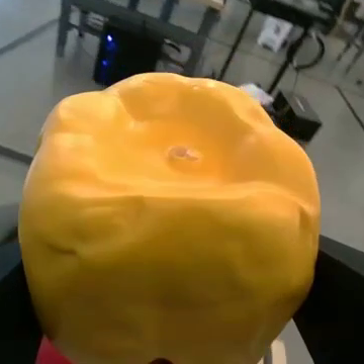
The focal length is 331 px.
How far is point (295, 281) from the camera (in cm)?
6.8
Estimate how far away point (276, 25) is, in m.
4.203
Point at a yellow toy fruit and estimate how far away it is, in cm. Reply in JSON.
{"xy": [169, 208], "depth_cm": 6.6}
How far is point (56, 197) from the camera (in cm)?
6.7
